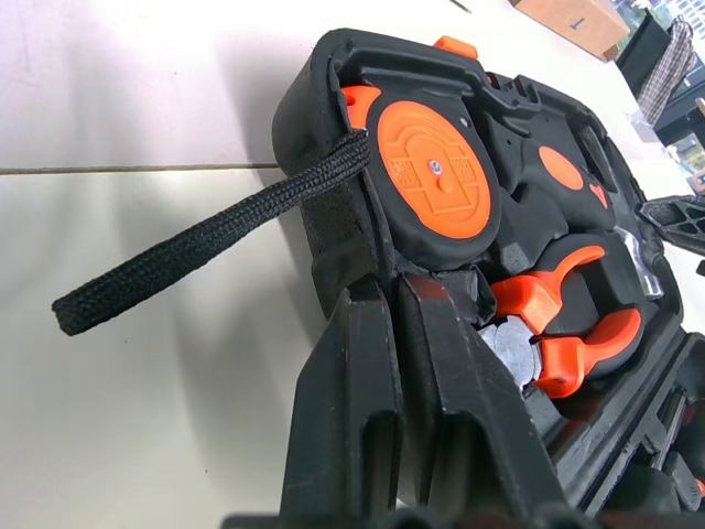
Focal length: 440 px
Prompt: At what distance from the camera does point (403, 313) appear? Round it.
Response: 8 centimetres or so.

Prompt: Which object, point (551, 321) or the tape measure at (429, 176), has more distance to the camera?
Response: The farther one is point (551, 321).

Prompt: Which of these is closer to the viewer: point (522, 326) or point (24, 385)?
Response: The nearer one is point (24, 385).

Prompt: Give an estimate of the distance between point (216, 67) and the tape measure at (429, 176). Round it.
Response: Somewhere around 8 centimetres.

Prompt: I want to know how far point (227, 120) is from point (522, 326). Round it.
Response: It comes to 12 centimetres.

